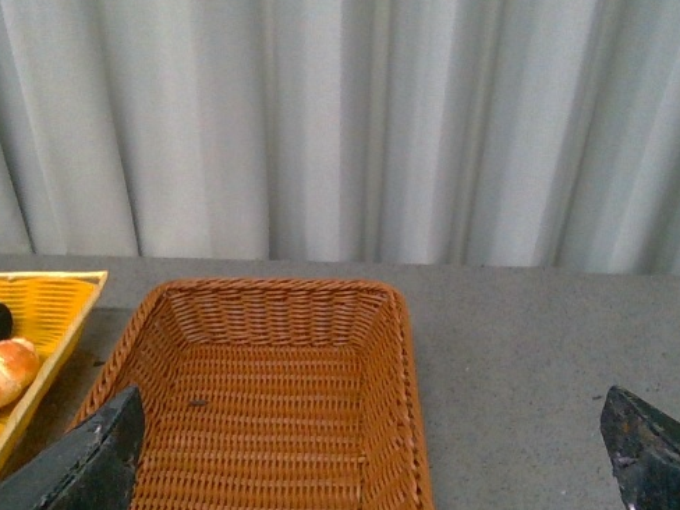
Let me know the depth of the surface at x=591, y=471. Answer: 431 mm
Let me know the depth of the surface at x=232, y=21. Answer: 582 mm
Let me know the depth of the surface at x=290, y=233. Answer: 730 mm
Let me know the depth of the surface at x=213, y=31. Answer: 579 mm
